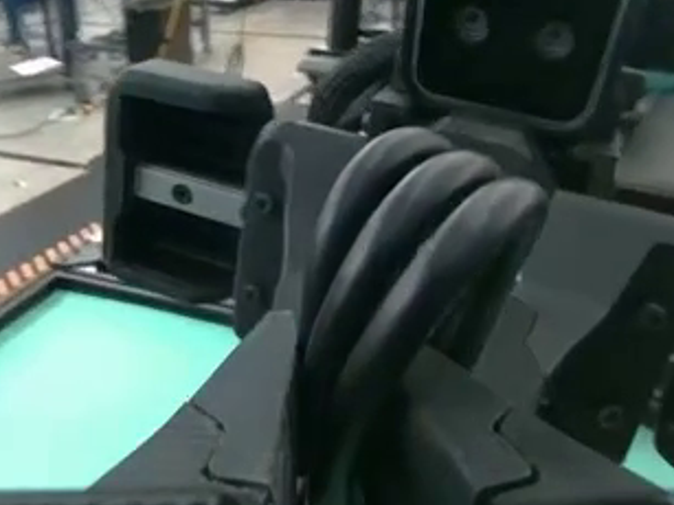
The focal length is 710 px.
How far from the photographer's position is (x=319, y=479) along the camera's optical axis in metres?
0.09

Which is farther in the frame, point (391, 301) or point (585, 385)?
point (585, 385)

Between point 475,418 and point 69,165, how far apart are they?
4.07 metres

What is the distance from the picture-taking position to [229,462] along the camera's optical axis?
6.3cm

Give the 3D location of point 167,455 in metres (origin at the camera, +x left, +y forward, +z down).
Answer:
(0.015, 0.064, 0.018)

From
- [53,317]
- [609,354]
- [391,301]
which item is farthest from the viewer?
[53,317]

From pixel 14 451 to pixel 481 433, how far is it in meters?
0.56

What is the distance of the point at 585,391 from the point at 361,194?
90mm

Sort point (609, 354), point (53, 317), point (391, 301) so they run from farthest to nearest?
point (53, 317) > point (609, 354) > point (391, 301)

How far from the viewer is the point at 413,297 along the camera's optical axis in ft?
0.27

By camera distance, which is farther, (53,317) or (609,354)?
(53,317)

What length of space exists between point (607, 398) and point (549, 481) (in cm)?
10.4

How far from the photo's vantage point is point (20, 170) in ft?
12.09

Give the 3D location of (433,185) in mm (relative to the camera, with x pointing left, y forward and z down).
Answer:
(-11, 87, -8)

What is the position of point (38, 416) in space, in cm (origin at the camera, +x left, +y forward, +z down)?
(24.9, 57.5, 13.6)

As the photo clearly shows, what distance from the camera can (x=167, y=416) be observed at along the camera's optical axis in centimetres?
59.4

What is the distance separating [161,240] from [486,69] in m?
0.11

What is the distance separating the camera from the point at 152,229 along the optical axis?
22.1 cm

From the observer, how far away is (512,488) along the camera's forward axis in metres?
0.06

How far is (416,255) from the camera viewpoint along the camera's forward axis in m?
0.09

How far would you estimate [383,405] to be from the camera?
0.09 metres
